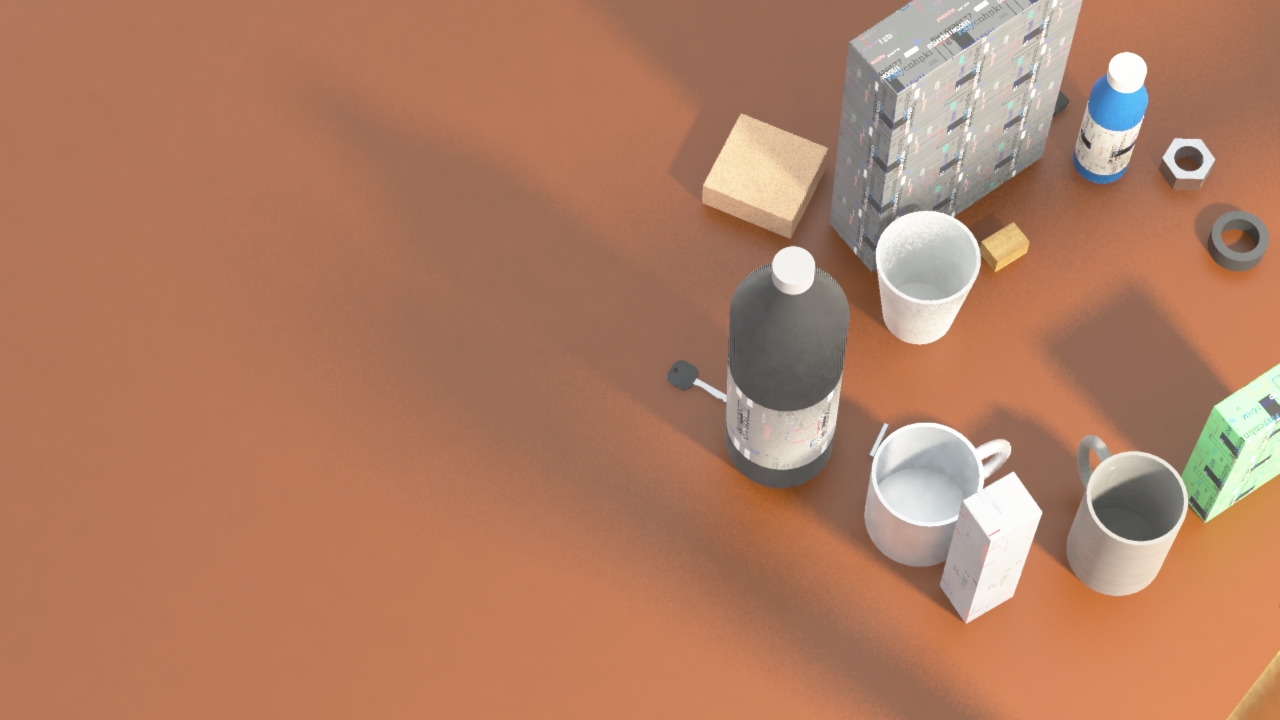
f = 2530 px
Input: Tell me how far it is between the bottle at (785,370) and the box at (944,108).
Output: approx. 0.26m
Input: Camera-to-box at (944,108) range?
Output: approx. 1.94m
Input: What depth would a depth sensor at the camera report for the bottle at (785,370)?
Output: approx. 1.84m
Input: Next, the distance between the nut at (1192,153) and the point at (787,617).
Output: approx. 0.54m
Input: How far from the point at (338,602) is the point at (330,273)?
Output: approx. 0.29m
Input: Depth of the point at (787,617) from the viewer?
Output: approx. 2.00m
